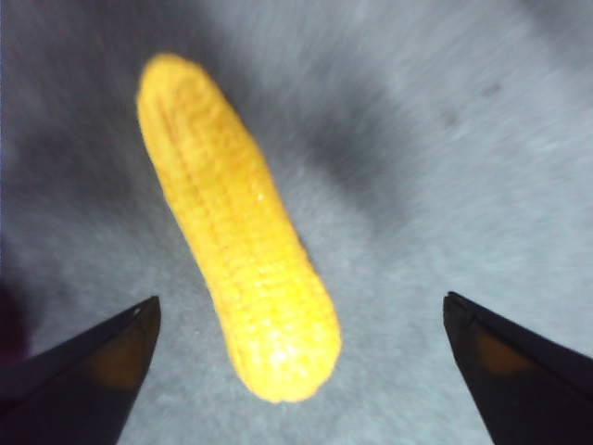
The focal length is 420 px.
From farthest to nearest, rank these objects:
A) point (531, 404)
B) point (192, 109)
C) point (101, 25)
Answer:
point (101, 25), point (192, 109), point (531, 404)

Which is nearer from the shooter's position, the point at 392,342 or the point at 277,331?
the point at 277,331

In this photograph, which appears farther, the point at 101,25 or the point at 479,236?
the point at 479,236

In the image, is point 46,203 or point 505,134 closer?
point 46,203

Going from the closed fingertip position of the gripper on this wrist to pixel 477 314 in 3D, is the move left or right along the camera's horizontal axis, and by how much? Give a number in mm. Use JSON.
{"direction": "right", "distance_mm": 47}

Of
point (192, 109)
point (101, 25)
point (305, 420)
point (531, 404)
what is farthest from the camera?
point (305, 420)

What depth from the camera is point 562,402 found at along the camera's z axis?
0.271ft

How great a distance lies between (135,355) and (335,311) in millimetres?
105

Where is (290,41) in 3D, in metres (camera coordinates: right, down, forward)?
(-0.006, -0.082, 0.190)

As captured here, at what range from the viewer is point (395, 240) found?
0.658ft

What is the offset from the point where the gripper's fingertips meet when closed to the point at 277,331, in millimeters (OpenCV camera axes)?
(-10, 14, 24)

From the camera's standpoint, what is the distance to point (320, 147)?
194 millimetres

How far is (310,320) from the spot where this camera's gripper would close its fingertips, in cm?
3.0

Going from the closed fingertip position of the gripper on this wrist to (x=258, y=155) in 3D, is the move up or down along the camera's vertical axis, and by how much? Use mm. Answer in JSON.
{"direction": "up", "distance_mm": 53}

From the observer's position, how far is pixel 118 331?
0.343ft

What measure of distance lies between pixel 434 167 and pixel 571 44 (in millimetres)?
89

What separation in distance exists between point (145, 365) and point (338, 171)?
11.7 cm

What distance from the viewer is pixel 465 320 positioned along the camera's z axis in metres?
0.117

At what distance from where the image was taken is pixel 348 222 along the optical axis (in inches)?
7.77

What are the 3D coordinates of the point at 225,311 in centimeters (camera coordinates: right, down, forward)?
(-3.0, 3.4, 16.0)

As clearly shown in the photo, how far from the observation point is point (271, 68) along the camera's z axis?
0.189 metres

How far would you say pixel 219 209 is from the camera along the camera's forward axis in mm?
152

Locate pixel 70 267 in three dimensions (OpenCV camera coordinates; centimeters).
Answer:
(-10.0, 1.9, 18.2)

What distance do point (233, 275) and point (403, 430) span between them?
0.123m

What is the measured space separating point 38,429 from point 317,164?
144 millimetres

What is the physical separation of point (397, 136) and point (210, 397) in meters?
0.149

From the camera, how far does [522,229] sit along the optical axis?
8.23 inches
